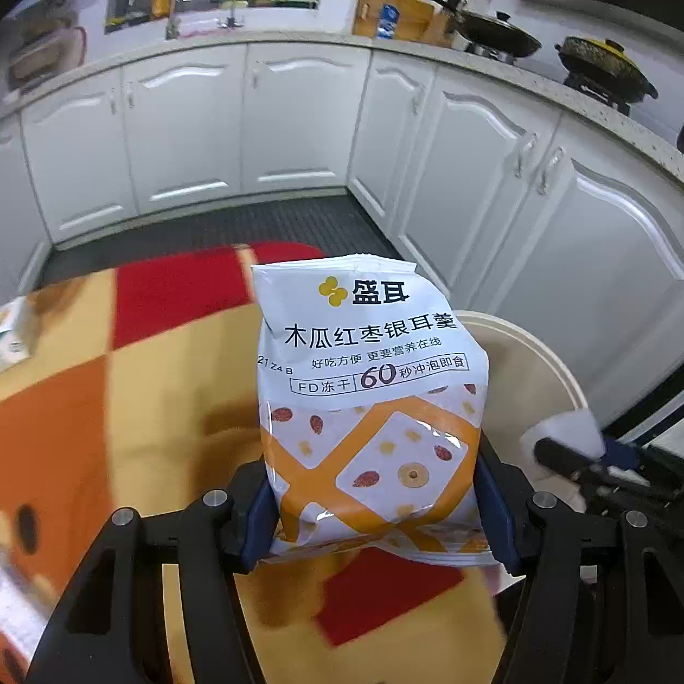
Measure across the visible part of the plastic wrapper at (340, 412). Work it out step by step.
Real span ≈ 6.7 cm
Opposite edges: (260, 416), (483, 407)
Apparent span = √((483 − 260)² + (416 − 407)²) = 223 px
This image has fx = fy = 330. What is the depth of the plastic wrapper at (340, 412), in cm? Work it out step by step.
Depth = focal length × real span / apparent span = 330 × 6.7 / 223 = 9.9 cm
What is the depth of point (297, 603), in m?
0.134
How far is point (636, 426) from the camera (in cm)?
42.7
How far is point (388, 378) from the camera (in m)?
0.099
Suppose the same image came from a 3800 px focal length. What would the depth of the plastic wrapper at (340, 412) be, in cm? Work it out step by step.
Depth = focal length × real span / apparent span = 3800 × 6.7 / 223 = 114.2 cm
